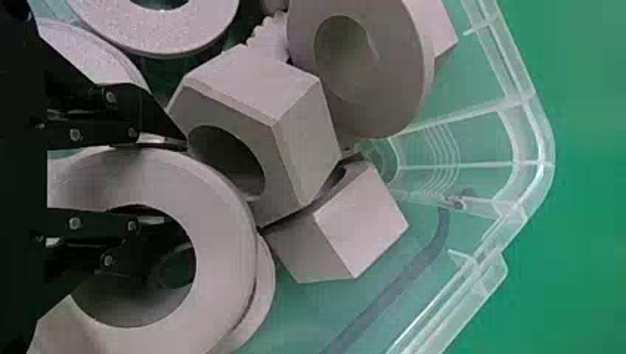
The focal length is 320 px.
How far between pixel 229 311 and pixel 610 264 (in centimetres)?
55.7

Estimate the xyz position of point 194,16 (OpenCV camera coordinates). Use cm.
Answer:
(-7.5, -10.1, 19.6)

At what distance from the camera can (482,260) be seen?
16.5cm

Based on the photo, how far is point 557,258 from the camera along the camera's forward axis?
1.331 ft

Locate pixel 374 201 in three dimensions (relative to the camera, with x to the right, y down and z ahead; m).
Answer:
(0.037, 0.013, 0.201)

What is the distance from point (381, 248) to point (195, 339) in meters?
0.119

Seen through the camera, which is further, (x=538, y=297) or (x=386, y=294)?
(x=538, y=297)

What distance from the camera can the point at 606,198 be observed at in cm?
44.7

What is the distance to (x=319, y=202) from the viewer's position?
192 mm

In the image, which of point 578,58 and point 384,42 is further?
point 578,58

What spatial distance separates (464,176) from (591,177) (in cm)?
34.7

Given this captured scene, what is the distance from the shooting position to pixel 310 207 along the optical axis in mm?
192

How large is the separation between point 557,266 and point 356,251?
0.361m

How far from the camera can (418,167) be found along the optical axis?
0.273m

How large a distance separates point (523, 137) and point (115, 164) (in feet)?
0.698

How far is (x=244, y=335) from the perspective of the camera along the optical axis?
164 mm

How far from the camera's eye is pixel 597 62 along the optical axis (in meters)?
0.446

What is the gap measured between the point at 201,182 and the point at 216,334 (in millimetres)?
64

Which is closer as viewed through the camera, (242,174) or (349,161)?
(242,174)

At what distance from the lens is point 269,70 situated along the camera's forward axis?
0.531 ft

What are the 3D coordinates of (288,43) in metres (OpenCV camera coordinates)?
(-0.016, -0.084, 0.196)

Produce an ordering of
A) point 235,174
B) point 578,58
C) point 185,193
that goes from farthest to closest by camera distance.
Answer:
point 578,58
point 235,174
point 185,193

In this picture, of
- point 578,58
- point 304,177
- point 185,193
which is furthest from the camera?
point 578,58
